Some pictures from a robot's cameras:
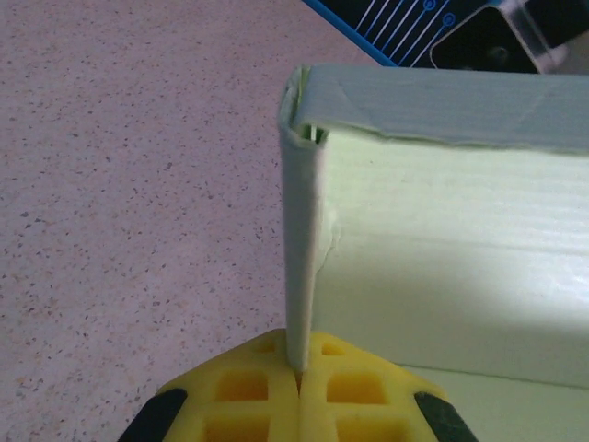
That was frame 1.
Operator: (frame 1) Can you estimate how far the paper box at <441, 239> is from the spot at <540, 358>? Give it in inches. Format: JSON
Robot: {"value_in": 2.7}
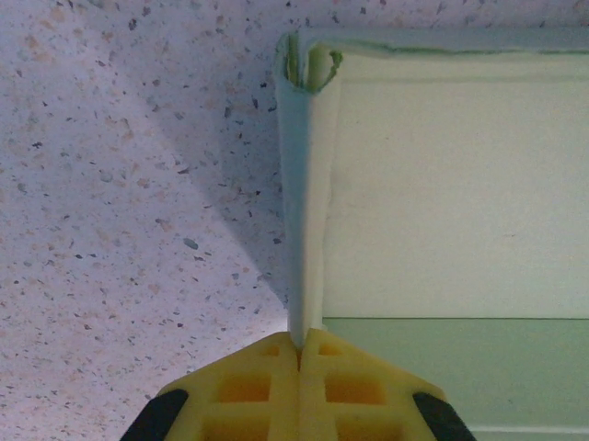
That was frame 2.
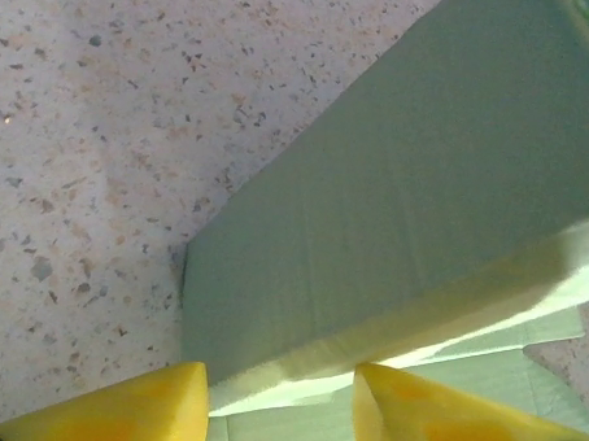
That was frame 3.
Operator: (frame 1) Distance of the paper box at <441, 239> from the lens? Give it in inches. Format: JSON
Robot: {"value_in": 3.9}
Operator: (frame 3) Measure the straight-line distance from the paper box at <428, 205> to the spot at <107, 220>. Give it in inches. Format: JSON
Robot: {"value_in": 3.2}
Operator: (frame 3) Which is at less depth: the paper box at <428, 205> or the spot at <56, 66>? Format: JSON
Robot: {"value": "paper box at <428, 205>"}
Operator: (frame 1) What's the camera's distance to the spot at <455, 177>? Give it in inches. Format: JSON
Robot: {"value_in": 3.5}
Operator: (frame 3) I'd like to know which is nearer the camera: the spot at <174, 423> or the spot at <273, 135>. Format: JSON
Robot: {"value": "spot at <174, 423>"}
